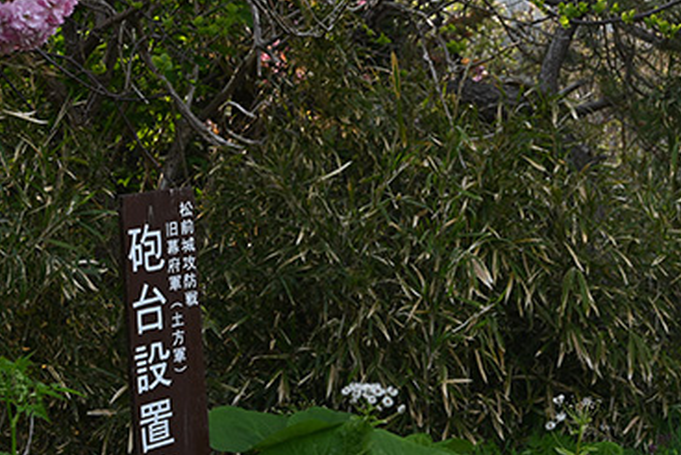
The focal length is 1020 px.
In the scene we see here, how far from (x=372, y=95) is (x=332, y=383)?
1022 millimetres

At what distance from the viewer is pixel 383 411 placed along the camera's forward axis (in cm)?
317

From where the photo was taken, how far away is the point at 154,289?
86.0 inches

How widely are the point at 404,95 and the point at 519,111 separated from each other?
19.5 inches

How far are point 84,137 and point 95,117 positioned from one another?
365mm

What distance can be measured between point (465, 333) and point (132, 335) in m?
1.24

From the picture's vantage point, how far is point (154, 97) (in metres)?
3.13

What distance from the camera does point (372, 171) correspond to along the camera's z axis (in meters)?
3.42

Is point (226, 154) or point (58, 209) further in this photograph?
point (226, 154)

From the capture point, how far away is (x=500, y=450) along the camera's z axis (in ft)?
10.5

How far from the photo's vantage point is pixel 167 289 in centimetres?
221

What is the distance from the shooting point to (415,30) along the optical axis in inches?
160

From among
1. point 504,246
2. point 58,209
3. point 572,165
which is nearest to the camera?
point 58,209

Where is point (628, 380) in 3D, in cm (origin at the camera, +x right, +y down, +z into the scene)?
(91, 48, 334)

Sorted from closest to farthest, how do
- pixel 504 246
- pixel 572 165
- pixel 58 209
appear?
pixel 58 209 → pixel 504 246 → pixel 572 165

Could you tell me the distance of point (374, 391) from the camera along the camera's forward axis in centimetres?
237

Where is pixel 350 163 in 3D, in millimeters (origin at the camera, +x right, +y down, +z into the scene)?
(31, -202, 3241)

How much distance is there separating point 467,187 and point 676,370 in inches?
39.1

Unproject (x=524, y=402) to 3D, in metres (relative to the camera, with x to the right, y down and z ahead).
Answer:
(0.59, 0.56, 3.35)

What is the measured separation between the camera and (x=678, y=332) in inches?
145

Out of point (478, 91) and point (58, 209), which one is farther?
point (478, 91)

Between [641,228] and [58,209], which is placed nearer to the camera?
[58,209]

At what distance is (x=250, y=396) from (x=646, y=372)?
1.25 metres
